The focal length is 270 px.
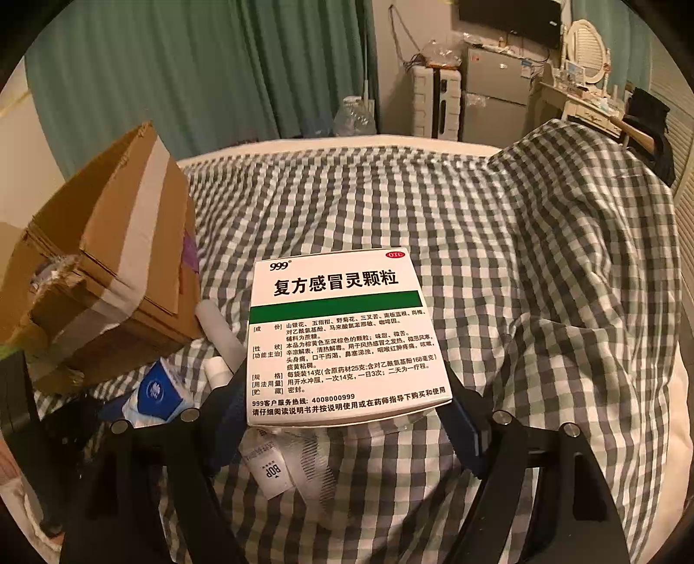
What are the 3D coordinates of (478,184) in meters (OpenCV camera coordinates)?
(0.164, -0.132, 0.286)

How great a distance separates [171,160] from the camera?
0.773 feet

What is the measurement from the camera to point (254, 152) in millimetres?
395

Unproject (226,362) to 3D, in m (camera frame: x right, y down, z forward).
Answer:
(-0.094, 0.056, 0.190)

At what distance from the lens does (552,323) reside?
0.148 meters

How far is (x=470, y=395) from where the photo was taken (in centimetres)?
8.4

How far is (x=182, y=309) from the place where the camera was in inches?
7.98

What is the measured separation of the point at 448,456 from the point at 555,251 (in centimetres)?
18.6

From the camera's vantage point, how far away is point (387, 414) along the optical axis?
8.6 cm

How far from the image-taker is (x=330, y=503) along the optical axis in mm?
133

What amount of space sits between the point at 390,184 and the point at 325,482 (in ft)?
1.004

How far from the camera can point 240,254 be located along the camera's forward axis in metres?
0.266

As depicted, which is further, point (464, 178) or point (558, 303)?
point (464, 178)

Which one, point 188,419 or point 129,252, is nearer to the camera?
point 188,419

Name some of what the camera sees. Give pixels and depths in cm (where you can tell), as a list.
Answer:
- label (271,473): 14.7 cm
- fridge (494,90): 99.6 cm
- tissue pack (160,391): 16.7 cm
- cardboard box (109,268)

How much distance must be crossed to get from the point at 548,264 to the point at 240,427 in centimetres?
24.7

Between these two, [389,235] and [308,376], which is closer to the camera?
[308,376]

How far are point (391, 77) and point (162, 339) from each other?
1965 mm
